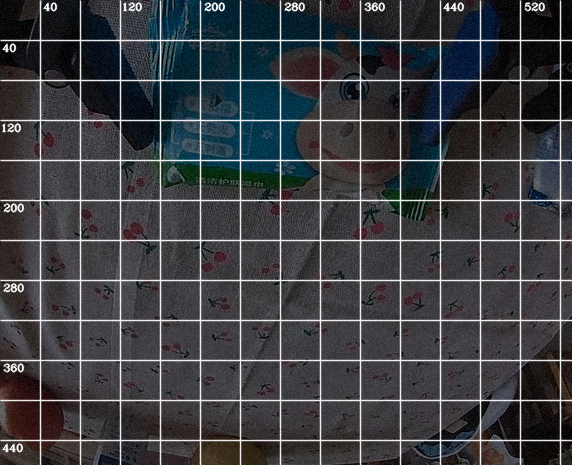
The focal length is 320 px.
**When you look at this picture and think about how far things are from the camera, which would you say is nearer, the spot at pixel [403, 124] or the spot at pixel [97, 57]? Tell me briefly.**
The spot at pixel [97, 57], by the look of it.

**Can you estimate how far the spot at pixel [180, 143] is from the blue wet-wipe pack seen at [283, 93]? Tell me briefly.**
Best guess: 3.8 centimetres.

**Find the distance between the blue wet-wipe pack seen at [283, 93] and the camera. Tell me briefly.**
Depth: 9.1 centimetres.

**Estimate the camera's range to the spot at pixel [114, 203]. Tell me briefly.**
Somewhere near 12.7 centimetres.

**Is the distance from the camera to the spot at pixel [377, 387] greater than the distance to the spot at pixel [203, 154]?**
Yes.

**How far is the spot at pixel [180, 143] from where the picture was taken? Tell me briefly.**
Approximately 9.9 centimetres.

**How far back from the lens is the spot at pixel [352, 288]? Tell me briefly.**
Depth: 16.4 centimetres.

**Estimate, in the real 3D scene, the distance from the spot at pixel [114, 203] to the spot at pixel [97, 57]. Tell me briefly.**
Best guess: 7.6 centimetres.

